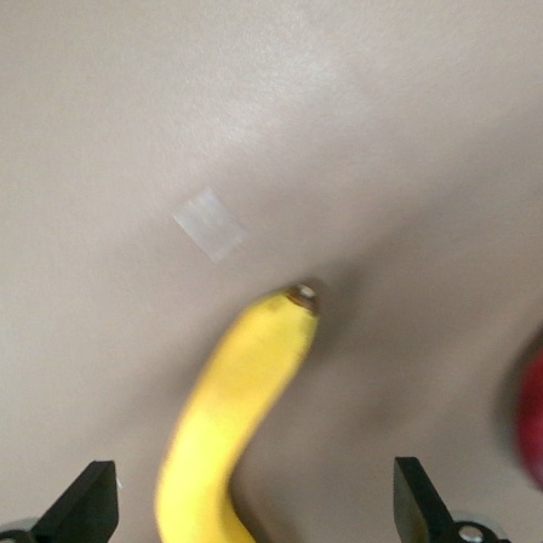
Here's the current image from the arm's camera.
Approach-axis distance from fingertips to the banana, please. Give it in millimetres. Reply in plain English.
I'd say 56 mm.

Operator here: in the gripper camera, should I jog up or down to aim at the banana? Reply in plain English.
That's a move up.

